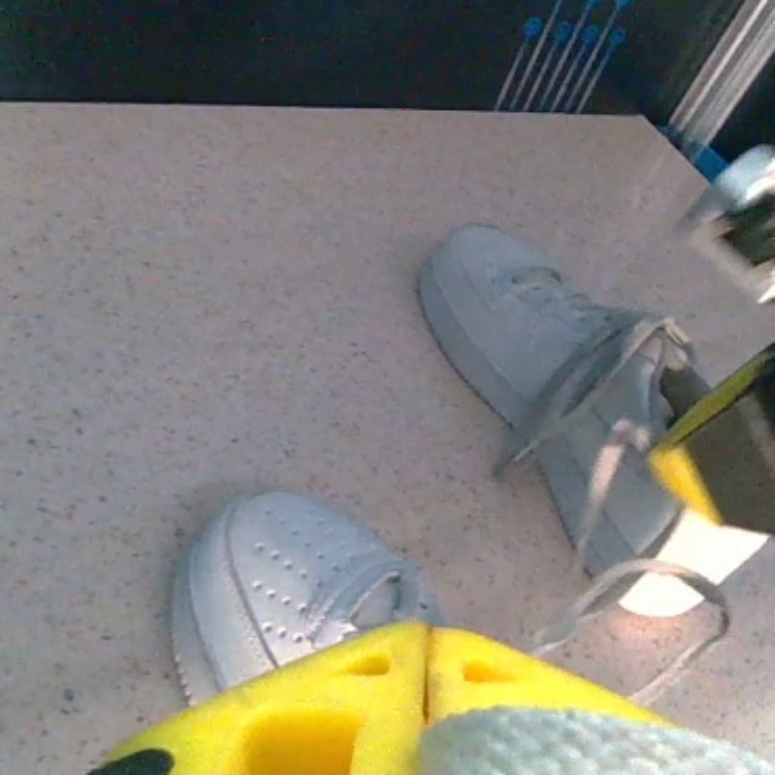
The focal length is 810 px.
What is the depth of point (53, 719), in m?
0.312
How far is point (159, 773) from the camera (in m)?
0.062
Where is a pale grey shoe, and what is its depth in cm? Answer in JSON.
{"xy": [284, 576], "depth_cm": 32.3}
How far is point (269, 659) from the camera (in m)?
0.308
